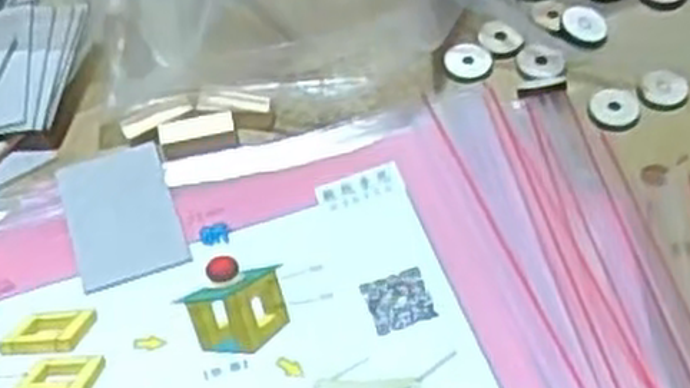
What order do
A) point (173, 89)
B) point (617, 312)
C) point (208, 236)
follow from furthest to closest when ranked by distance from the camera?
1. point (173, 89)
2. point (208, 236)
3. point (617, 312)

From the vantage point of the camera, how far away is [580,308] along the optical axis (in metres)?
0.360

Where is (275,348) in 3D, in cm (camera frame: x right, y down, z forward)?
(-2.3, 5.2, 36.8)

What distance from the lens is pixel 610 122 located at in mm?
422

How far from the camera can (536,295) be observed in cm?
36.6

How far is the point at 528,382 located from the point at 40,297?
0.568 ft

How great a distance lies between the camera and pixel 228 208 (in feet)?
1.337

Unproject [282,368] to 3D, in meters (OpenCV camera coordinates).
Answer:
(-0.021, 0.058, 0.363)

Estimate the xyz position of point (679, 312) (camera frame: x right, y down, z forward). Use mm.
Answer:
(111, 39, 364)

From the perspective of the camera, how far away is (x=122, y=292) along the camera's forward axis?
0.387 m

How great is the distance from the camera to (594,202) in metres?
0.392

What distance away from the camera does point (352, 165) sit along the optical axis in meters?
0.415

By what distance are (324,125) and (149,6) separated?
0.318ft

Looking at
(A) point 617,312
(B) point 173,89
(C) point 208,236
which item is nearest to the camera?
(A) point 617,312

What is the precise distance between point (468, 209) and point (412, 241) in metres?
0.023

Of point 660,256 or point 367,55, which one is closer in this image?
point 660,256

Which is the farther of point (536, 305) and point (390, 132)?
point (390, 132)

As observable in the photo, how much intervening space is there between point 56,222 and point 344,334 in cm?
12.0

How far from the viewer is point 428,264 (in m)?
0.383

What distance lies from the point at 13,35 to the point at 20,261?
0.343 ft

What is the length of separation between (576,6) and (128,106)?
7.46 inches

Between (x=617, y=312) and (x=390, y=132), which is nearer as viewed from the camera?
(x=617, y=312)

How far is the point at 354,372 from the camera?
0.360 m
